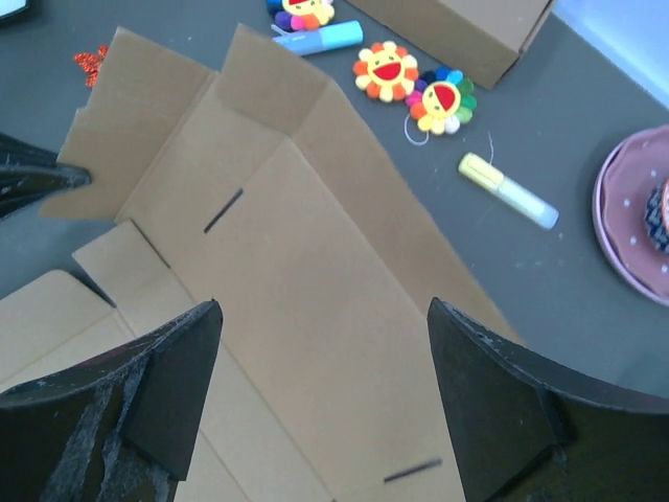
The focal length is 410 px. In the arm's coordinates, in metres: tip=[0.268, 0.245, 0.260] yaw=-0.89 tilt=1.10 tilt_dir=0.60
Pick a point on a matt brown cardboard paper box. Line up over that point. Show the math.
Matt brown cardboard paper box: at (245, 172)
Where the gripper would land: (289, 332)
Offset right in the picture ≈ -0.041 m
Offset up in the picture ≈ 0.115 m
Picture right, in the arm's axes = (cos(yaw), sin(yaw)) = (cos(-0.89), sin(-0.89)) = (0.629, -0.777)
Picture up, in the arm's axes = (-sin(yaw), cos(yaw)) = (0.777, 0.629)
Move = offset right × picture right + offset up × picture up = -0.041 × (0.629, -0.777) + 0.115 × (0.777, 0.629) = (0.064, 0.104) m
Goal = tip + move = (0.268, 0.245) + (0.064, 0.104) = (0.332, 0.349) m
Distance to move = √(0.064² + 0.104²) = 0.122 m
Lined up before moving (within 0.02 m)? 0.122 ≥ 0.02, so no
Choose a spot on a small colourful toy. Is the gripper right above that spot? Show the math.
Small colourful toy: at (384, 68)
Where the gripper would land: (289, 332)
Offset right in the picture ≈ 0.089 m
Offset up in the picture ≈ 0.267 m
Picture right, in the arm's axes = (cos(yaw), sin(yaw)) = (cos(-0.89), sin(-0.89)) = (0.629, -0.777)
Picture up, in the arm's axes = (-sin(yaw), cos(yaw)) = (0.777, 0.629)
Move = offset right × picture right + offset up × picture up = 0.089 × (0.629, -0.777) + 0.267 × (0.777, 0.629) = (0.263, 0.099) m
Goal = tip + move = (0.268, 0.245) + (0.263, 0.099) = (0.531, 0.344) m
Distance to move = √(0.263² + 0.099²) = 0.281 m
Lined up (within 0.02 m)? 0.281 ≥ 0.02, so no
